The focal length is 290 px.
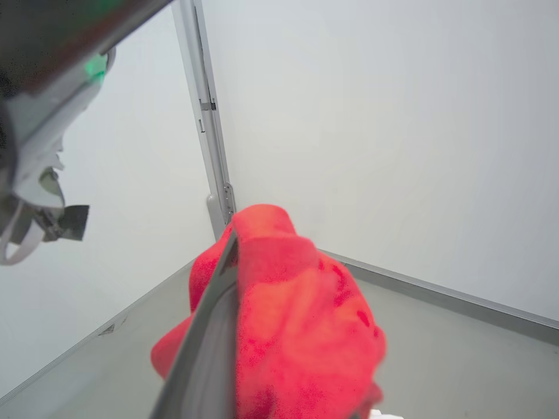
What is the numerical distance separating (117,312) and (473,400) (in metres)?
0.737

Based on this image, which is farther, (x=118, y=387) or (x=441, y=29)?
(x=118, y=387)

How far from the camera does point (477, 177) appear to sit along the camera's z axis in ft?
1.744

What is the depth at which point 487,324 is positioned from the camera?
62.5 centimetres

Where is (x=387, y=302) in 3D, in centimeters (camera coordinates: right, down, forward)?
(26.2, 22.8, 73.1)

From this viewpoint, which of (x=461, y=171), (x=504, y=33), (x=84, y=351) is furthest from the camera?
(x=84, y=351)

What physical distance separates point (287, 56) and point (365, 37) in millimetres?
167

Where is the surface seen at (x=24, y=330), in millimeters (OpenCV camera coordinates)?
(-489, 235, 483)

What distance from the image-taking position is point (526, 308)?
1.876 feet

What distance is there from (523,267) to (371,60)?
1.523ft

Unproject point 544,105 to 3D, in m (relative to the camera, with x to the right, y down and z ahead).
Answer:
(0.390, -0.153, 0.448)

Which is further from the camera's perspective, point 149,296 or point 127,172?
point 149,296

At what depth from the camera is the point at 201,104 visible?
68.9 centimetres

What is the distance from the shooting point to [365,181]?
647 mm

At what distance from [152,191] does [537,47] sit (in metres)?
0.711

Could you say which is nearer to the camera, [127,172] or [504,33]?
[504,33]

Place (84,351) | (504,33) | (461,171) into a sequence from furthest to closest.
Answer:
(84,351) → (461,171) → (504,33)

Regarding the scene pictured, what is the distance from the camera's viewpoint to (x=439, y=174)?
562 mm

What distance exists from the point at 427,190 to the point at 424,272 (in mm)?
190

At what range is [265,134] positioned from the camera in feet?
2.426

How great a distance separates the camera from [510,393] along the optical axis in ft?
1.815

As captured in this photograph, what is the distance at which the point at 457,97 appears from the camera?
0.502 meters

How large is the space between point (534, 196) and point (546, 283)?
164 millimetres
